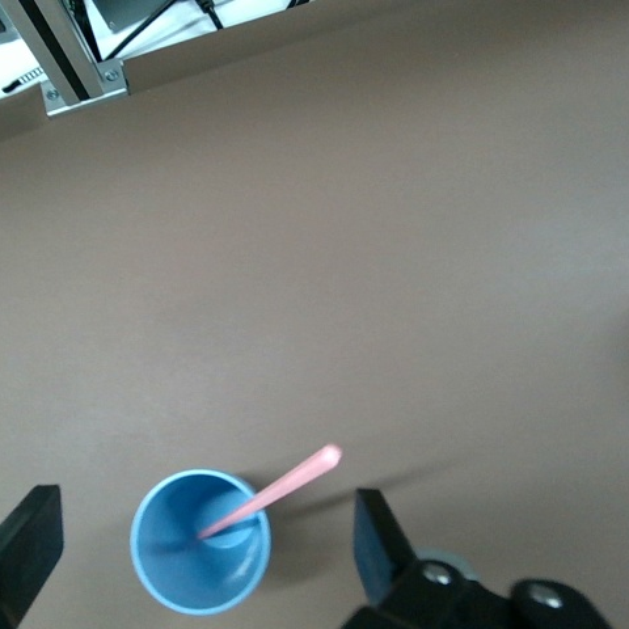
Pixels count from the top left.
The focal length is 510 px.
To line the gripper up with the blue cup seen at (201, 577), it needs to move 1.8 centimeters to the left.
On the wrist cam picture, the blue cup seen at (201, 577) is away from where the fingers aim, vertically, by 13.0 centimeters down.
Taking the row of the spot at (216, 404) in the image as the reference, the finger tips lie below it.
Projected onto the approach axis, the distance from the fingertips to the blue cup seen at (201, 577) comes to 15.3 centimeters.
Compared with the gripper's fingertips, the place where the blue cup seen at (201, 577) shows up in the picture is lower.
